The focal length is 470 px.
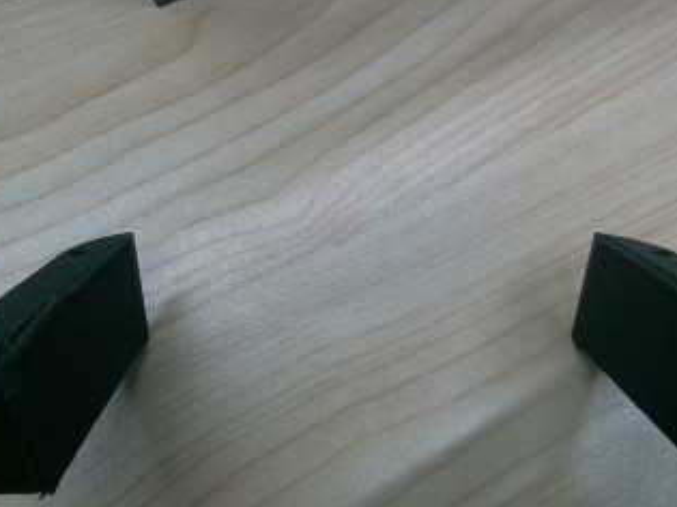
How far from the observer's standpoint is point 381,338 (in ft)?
0.236

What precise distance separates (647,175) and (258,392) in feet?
0.254

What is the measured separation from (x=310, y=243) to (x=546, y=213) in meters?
0.041

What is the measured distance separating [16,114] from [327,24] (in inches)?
2.43

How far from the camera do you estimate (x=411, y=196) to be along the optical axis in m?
0.081

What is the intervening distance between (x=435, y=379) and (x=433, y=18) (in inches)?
2.85

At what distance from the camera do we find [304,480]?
64 millimetres

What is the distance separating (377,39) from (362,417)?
72 mm

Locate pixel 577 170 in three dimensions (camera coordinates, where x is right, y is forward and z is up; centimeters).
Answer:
(4.3, 8.5, 1.5)

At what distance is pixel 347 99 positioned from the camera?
0.088 meters

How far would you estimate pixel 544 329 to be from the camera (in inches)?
2.91

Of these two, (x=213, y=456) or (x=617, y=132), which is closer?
(x=213, y=456)

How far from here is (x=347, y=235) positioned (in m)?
0.078

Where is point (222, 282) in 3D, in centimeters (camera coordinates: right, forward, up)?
(-1.8, 7.3, -0.5)

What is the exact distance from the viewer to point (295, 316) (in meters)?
0.072

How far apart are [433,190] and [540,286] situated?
2.4 centimetres

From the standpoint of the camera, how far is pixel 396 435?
2.63 inches

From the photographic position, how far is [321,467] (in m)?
0.065

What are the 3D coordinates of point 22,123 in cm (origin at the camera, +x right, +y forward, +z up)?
(-5.7, 8.2, 2.4)
